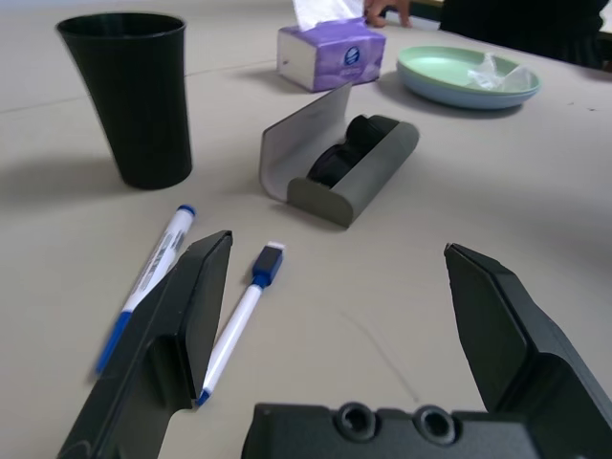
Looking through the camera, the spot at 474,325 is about 4.1 inches away.
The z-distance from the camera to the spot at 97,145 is 14.6 inches.
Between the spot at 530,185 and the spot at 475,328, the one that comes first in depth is the spot at 475,328.
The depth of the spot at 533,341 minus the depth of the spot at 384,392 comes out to -4.7 inches.
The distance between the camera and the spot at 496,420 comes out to 2.4 inches.
